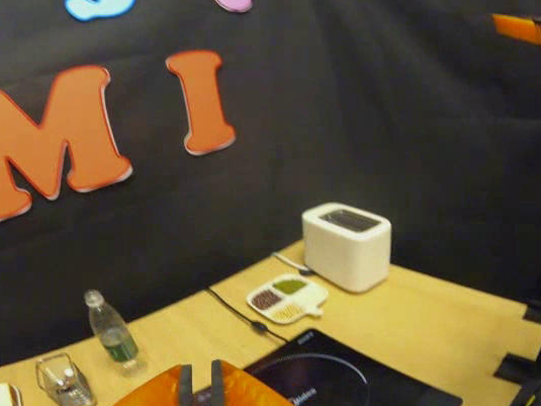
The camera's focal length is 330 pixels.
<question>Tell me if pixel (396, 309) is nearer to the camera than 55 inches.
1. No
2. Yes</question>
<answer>2</answer>
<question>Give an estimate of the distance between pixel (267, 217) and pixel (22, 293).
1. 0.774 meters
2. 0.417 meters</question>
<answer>1</answer>
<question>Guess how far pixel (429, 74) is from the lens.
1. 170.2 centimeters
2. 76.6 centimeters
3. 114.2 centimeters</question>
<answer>2</answer>
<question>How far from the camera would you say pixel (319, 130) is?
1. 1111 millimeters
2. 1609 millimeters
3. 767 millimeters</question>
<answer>1</answer>
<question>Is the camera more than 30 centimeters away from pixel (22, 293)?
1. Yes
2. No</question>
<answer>1</answer>
